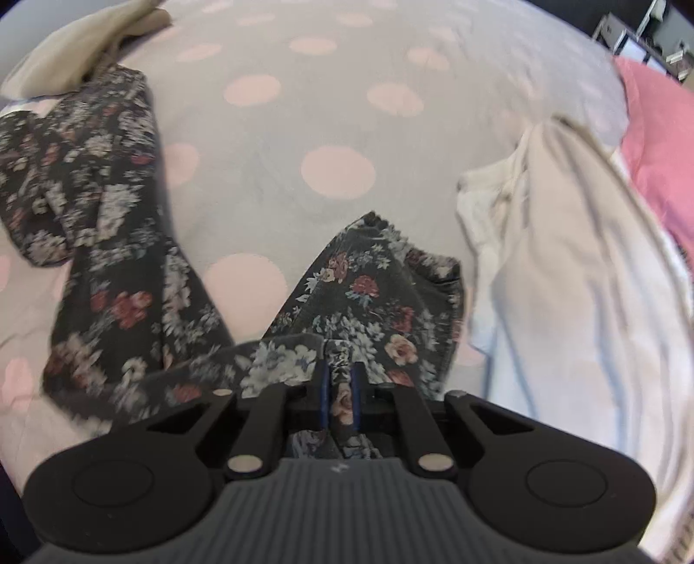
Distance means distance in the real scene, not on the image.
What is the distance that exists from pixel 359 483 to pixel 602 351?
0.199 meters

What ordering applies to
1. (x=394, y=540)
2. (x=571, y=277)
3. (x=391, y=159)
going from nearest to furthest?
1. (x=394, y=540)
2. (x=571, y=277)
3. (x=391, y=159)

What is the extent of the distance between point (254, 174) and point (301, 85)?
150 millimetres

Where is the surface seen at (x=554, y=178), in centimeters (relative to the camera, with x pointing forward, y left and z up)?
(22.1, -18.1, 9.7)

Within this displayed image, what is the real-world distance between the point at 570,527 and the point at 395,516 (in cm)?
3.1

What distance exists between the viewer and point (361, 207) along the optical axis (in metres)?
0.263

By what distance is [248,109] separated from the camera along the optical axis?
0.297 meters

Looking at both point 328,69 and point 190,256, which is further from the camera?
point 328,69

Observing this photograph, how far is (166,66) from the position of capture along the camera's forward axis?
320 millimetres

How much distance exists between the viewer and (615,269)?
0.171m

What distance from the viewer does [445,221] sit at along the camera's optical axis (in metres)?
0.267

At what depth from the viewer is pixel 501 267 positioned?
0.709 ft

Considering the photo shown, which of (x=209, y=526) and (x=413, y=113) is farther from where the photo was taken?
(x=413, y=113)

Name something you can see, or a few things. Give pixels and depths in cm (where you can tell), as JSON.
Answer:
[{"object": "jeans", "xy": [369, 295]}, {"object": "beige blanket", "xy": [78, 47]}, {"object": "white garment", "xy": [564, 269], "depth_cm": 19.1}, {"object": "pink pillow", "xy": [663, 143]}]

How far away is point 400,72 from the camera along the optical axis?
1.125 ft

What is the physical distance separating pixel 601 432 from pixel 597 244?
13.4 cm

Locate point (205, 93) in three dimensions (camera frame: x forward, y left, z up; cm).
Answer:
(29.9, 15.7, 23.0)

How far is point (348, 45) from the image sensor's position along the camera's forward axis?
0.359 metres
